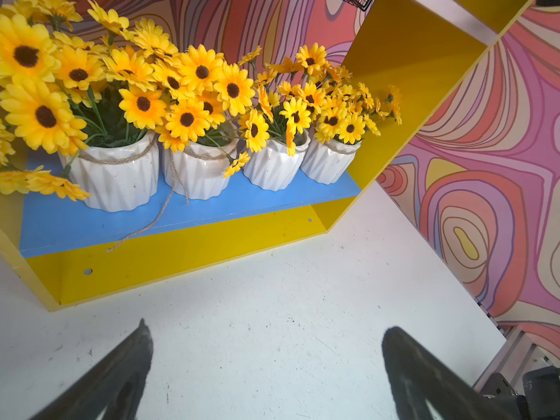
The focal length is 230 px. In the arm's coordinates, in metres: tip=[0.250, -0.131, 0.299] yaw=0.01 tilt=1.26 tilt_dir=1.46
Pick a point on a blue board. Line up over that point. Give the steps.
Blue board: at (81, 221)
Spot straight below the gripper: (184, 412)
Gap right in the picture ~ -0.151 m
Gap up in the picture ~ 0.130 m
Picture right, in the arm's axes = (cos(yaw), sin(yaw)) = (cos(0.01), sin(0.01)) = (1.000, 0.010)
Picture up, in the arm's axes = (-sin(yaw), cos(yaw)) = (-0.010, 1.000)
Move = gap right * picture right + gap up * picture up = -0.151 * (1.000, 0.010) + 0.130 * (-0.010, 1.000) = (-0.152, 0.128) m
Target = tip + move = (0.250, -0.131) + (-0.152, 0.128) = (0.098, -0.003) m
Length of the move = sqrt((-0.152)**2 + 0.128**2) = 0.199 m
Lined up already (within 0.02 m)? 0.199 >= 0.02, so no
